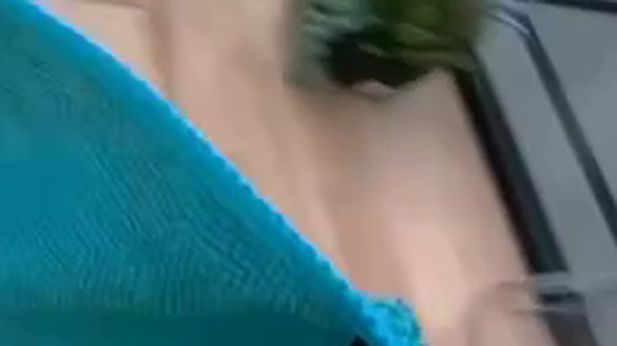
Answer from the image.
The spot at [425, 95] vs the spot at [352, 238]: is the first one farther from the camera?
Answer: Yes.
The spot at [511, 330] vs the spot at [520, 39]: is the first one farther from the camera?
Answer: No.
The spot at [528, 41] vs the spot at [312, 22]: is the first one farther from the camera?
Answer: Yes.
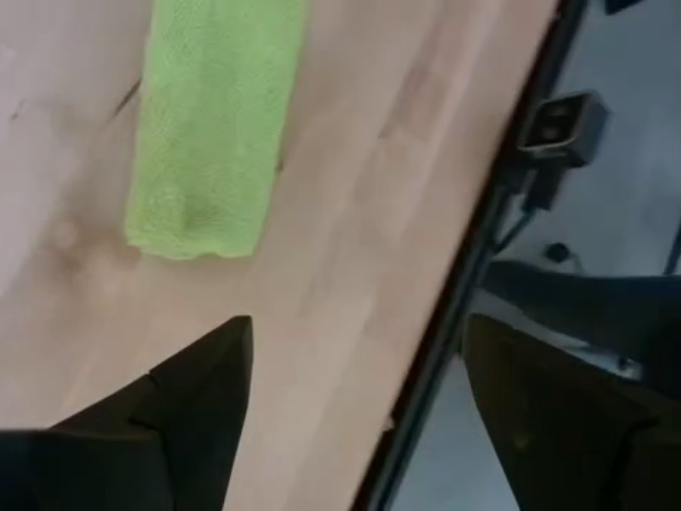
The spot at [389, 240] vs the spot at [4, 321]: is the first one farther from the camera?
Answer: Yes.
The spot at [74, 53] vs the spot at [510, 347]: is the first one farther from the camera?
Answer: Yes.
The spot at [519, 418] vs the spot at [473, 124]: is the first one farther from the camera?
Answer: No.
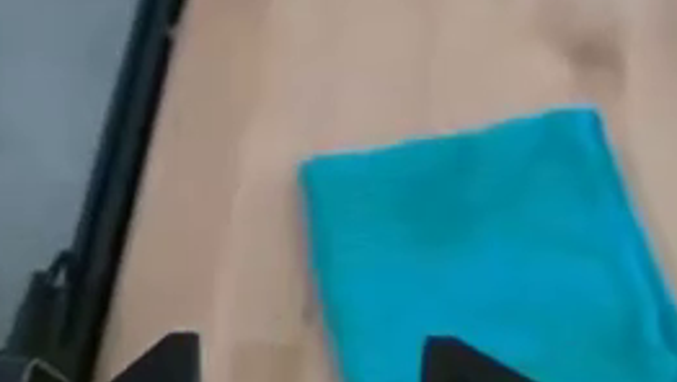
The spot at [63, 365] vs the spot at [476, 42]: is the first one farther from the camera?
Answer: No.
The spot at [231, 341] vs the spot at [350, 63]: is the first one farther from the camera?
Answer: No.
